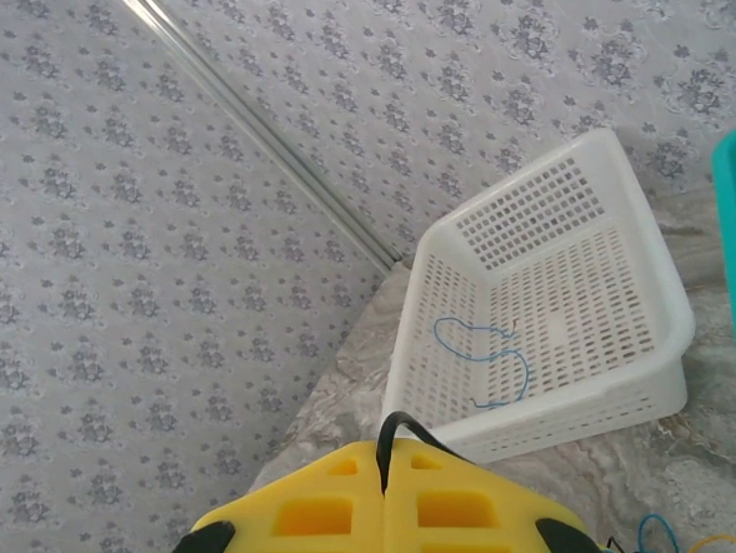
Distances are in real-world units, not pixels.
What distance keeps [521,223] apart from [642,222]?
9.22 inches

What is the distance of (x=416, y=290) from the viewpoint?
1.878ft

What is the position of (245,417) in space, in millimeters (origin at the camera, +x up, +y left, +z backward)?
(-231, 201, -802)

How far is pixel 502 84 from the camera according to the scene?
565 mm

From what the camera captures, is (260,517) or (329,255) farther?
(329,255)

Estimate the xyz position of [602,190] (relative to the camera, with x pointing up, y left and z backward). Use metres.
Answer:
(0.098, -0.270, -0.553)

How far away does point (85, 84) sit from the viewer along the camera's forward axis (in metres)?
0.724

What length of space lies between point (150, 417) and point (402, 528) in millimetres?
758

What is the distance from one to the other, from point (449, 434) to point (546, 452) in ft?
0.379

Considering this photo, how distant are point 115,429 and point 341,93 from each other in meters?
0.583

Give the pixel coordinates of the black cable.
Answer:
(395,422)

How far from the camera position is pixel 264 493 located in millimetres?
72

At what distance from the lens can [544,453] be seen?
426 mm

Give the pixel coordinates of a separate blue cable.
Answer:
(525, 374)

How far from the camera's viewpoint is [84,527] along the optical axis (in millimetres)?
661

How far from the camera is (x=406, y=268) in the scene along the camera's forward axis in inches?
35.04

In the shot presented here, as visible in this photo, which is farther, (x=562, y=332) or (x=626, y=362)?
(x=562, y=332)

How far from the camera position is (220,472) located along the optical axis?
769 mm

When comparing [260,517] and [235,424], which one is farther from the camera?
[235,424]
